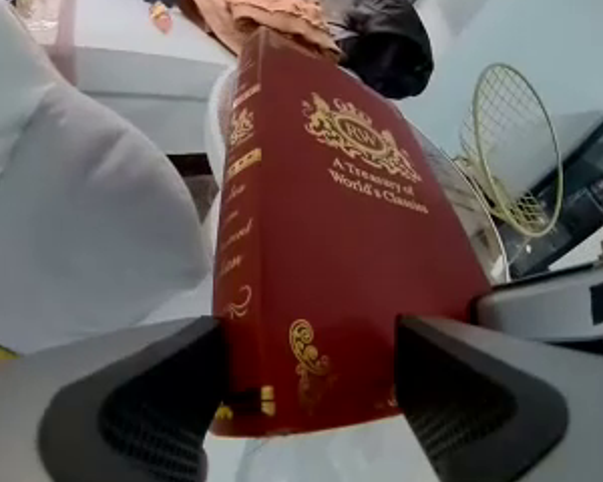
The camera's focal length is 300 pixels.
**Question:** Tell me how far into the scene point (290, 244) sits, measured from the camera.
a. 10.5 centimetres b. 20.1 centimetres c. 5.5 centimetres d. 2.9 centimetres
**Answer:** a

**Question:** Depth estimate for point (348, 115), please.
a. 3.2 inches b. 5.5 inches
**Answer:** b

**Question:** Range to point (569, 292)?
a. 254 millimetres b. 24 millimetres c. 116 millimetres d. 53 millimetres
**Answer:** c

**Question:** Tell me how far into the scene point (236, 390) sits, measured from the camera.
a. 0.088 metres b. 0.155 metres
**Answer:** a

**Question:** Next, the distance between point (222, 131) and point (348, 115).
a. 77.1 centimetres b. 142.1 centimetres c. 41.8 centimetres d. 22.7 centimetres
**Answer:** d

